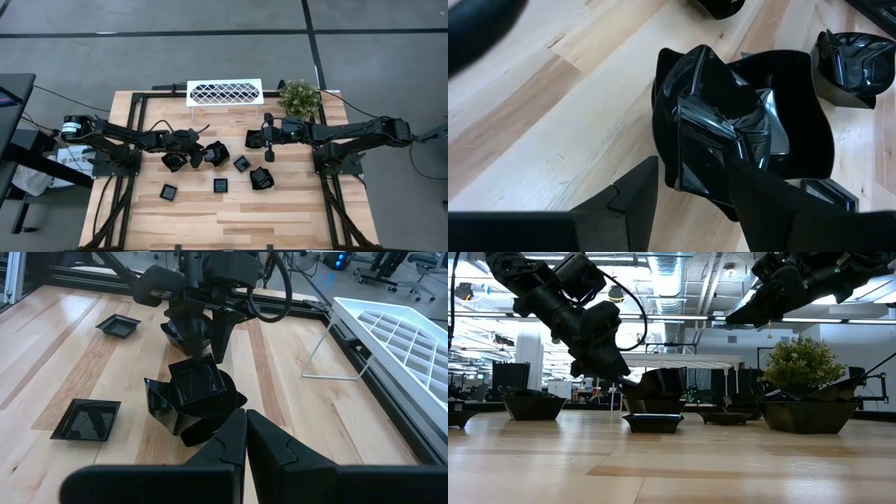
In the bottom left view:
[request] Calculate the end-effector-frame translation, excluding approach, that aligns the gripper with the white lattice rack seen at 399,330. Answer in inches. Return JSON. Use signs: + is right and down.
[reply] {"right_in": 9.2, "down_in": -0.4}
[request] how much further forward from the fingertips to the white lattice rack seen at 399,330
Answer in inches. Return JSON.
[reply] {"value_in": 8.8}
